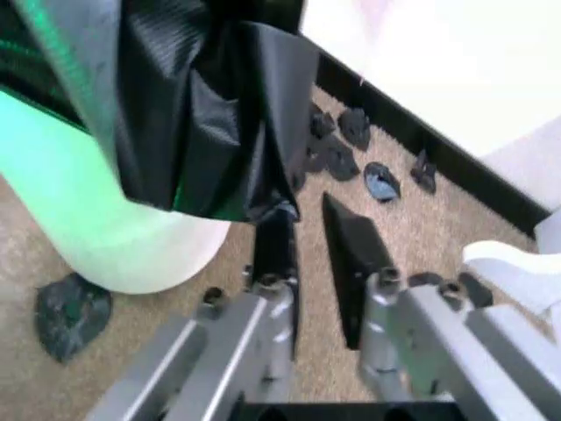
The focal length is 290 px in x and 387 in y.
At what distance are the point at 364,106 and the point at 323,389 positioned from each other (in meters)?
0.386

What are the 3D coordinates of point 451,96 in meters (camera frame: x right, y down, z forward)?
(0.290, -0.146, 0.469)

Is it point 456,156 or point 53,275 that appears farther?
point 456,156

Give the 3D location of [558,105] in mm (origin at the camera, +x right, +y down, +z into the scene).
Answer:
(418, -120, 418)

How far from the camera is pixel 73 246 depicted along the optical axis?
0.226 meters

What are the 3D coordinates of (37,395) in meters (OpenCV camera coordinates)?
(-0.207, 0.117, 0.241)

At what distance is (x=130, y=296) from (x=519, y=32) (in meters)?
0.562

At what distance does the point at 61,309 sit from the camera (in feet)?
0.891

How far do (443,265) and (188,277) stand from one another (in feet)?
1.282

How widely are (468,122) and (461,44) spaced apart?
0.106 metres

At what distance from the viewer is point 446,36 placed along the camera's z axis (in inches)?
16.77

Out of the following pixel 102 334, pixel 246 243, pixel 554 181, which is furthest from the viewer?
pixel 554 181

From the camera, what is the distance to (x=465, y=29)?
411 millimetres

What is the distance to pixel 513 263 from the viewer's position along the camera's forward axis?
433 millimetres

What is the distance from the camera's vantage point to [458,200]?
529 millimetres

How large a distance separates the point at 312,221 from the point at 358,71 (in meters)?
0.243

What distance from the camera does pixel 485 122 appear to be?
0.469 metres

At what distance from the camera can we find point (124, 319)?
285 mm

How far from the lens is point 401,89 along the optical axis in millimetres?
494

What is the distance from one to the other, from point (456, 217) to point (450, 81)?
179 mm

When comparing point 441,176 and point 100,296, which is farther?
point 441,176

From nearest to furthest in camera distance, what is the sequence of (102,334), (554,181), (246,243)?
(102,334) < (246,243) < (554,181)

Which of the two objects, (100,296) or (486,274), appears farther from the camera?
(486,274)
